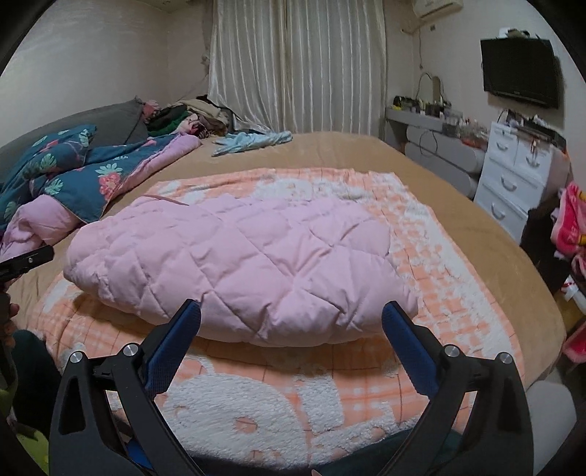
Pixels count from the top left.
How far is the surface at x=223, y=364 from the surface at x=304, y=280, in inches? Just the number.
5.8

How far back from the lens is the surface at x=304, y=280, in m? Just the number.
0.241

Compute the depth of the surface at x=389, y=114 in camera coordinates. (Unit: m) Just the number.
2.343

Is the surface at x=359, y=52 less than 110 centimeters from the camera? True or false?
false

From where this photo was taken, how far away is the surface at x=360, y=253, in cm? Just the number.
23.9

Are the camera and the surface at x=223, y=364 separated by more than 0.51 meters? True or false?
false

